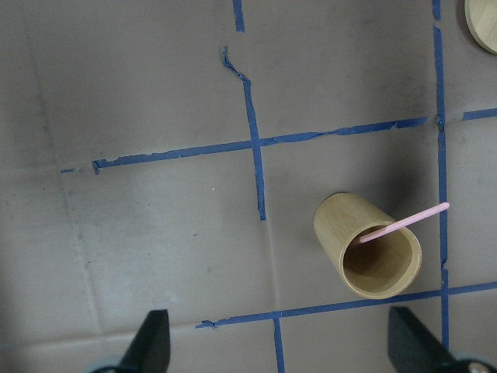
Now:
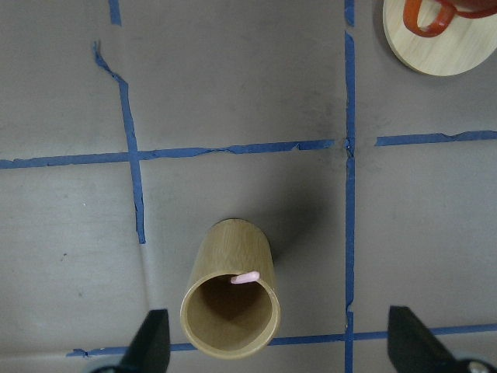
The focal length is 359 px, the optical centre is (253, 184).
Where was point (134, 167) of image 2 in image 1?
[256, 153]
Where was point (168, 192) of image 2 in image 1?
[285, 173]
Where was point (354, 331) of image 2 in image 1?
[449, 286]
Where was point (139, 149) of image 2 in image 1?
[260, 137]
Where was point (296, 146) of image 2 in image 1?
[395, 125]
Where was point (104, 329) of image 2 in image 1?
[229, 300]
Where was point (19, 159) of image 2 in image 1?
[157, 153]
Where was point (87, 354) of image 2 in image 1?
[214, 325]
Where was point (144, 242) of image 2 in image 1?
[264, 218]
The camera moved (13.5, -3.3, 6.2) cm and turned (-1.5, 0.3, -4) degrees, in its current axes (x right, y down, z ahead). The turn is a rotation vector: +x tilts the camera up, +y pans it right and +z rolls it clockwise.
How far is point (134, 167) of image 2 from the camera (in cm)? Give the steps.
Same point in image 1: (256, 153)
Lens distortion: small
Without the rotation = (256, 153) rotated by (1.5, -0.3, 4) degrees = (257, 144)
Disparity in x = 257 − 134 = 123 px
Pixels from centre = 257 − 253 = 4 px
Depth = (focal length × move right − pixels from centre × move ahead) / disparity = (359 × 13.5 − 4 × 6.2) / 123 = (4846.5 − 24.8) / 123 = 4821.7 / 123 = 39.2 cm
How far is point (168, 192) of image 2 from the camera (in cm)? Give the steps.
Same point in image 1: (285, 173)
Lens distortion: small
Without the rotation = (285, 173) rotated by (1.5, -0.3, 4) degrees = (284, 166)
Disparity in x = 284 − 168 = 116 px
Pixels from centre = 284 − 253 = 31 px
Depth = (focal length × move right − pixels from centre × move ahead) / disparity = (359 × 13.5 − 31 × 6.2) / 116 = (4846.5 − 192.2) / 116 = 4654.3 / 116 = 40.1 cm
